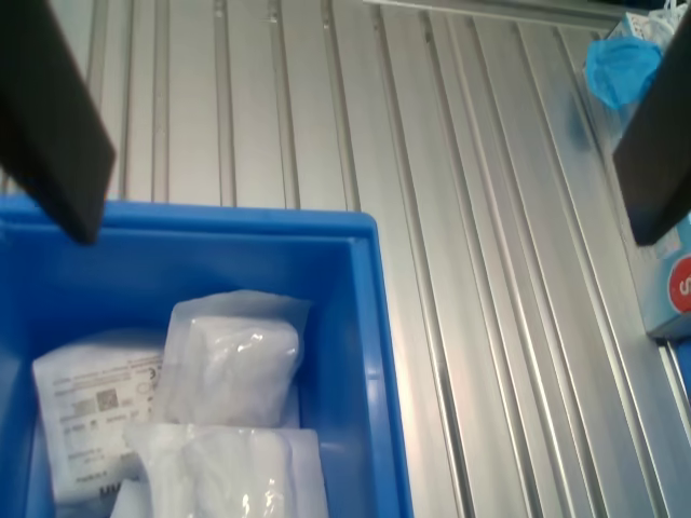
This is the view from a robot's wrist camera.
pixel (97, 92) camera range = 16 inches
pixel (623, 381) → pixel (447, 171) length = 7 inches
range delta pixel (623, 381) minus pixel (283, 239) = 6 inches
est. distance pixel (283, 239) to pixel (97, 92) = 9 inches
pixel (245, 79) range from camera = 18 inches
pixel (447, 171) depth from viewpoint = 18 inches
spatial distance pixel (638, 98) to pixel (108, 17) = 15 inches
